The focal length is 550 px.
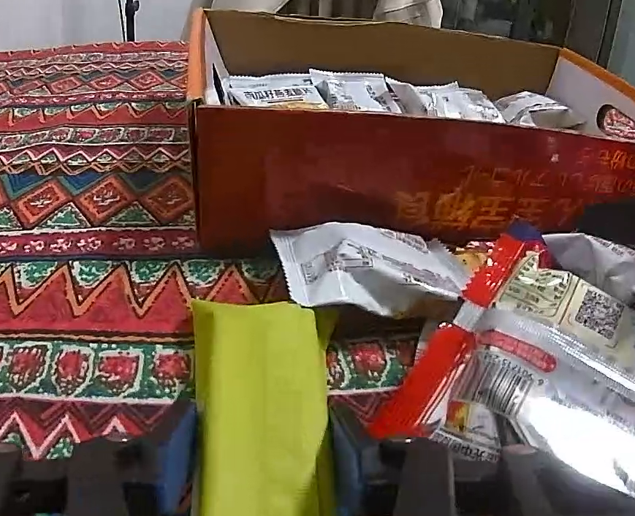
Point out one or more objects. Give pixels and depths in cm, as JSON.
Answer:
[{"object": "white sachet", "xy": [355, 270], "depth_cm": 20.7}, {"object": "red cardboard box", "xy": [413, 182], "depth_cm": 23.6}, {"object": "red-and-silver packet", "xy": [560, 371], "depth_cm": 15.1}, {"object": "yellow-green snack packet", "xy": [260, 415], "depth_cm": 13.3}]

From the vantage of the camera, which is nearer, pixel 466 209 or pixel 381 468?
pixel 381 468

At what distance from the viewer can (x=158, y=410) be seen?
0.167m

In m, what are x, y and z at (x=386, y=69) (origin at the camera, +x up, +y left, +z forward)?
(0.154, -0.058, 0.427)

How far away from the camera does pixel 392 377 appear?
192 mm

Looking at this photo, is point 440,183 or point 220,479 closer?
point 220,479

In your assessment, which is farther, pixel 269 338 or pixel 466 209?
pixel 466 209

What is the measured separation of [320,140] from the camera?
21.5cm

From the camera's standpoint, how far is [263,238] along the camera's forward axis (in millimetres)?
242

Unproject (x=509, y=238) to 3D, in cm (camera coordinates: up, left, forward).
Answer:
(0.8, -7.2, 19.5)

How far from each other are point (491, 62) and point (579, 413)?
1.224ft

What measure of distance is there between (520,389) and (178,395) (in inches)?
4.30

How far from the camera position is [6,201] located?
0.854 ft

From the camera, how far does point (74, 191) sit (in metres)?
0.274

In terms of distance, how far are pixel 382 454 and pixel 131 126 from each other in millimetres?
315

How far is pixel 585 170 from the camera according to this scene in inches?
9.75

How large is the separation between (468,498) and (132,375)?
0.129 metres

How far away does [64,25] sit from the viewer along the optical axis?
1607mm
